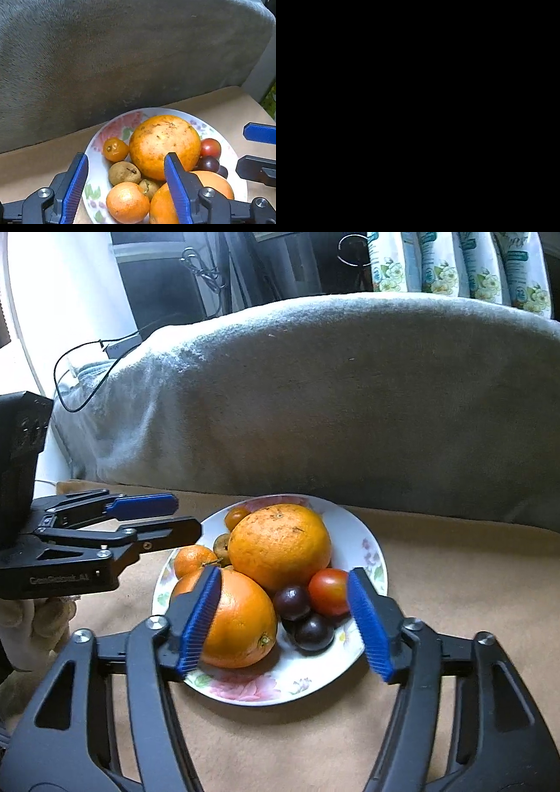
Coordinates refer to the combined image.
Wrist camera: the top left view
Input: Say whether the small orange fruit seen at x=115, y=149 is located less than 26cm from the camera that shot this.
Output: Yes
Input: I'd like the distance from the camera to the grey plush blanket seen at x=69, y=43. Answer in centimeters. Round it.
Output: 12cm
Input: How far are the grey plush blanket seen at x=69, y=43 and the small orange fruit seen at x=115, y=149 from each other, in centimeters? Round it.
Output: 10cm
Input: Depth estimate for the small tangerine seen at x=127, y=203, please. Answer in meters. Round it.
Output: 0.13m
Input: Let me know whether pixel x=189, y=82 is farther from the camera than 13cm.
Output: Yes
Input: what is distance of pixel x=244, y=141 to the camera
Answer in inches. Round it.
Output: 10in
